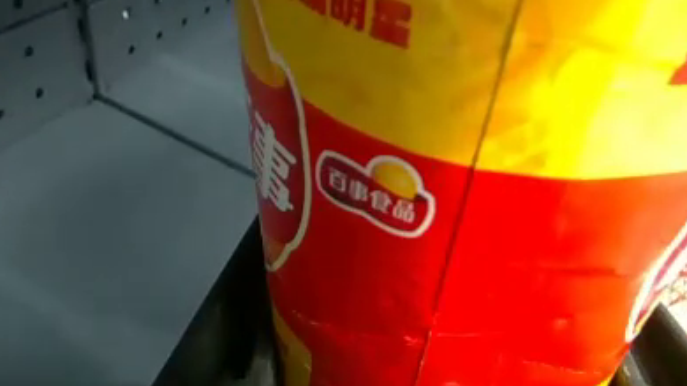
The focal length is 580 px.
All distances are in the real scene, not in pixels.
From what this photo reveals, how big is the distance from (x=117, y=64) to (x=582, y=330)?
0.338 m

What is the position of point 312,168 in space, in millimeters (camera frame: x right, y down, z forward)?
(-3, -2, 62)

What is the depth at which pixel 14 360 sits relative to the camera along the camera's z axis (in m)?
0.234

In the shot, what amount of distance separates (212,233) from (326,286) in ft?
0.762

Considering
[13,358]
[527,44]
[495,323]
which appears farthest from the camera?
[13,358]

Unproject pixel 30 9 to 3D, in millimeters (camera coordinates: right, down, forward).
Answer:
(-148, -86, 297)

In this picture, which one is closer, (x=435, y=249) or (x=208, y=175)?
(x=435, y=249)

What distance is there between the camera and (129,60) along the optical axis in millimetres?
361

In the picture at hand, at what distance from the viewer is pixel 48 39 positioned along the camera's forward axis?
1.020ft

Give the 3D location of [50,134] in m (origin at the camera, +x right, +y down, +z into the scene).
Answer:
(-0.153, -0.030, 0.321)

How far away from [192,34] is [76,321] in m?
0.221

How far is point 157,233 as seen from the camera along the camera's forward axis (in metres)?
0.287

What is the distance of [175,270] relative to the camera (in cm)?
27.5

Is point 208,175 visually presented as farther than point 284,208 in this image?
Yes

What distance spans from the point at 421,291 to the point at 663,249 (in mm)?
26

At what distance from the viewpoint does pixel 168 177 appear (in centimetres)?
31.5

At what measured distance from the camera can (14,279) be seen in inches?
10.21

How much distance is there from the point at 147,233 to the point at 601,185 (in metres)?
0.262

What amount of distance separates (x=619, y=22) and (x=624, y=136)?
0.010 m

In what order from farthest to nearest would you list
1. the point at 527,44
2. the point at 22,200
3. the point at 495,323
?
the point at 22,200
the point at 495,323
the point at 527,44

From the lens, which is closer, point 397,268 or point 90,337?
point 397,268

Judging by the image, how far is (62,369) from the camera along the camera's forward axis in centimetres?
23.4

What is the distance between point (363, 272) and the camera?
66 millimetres
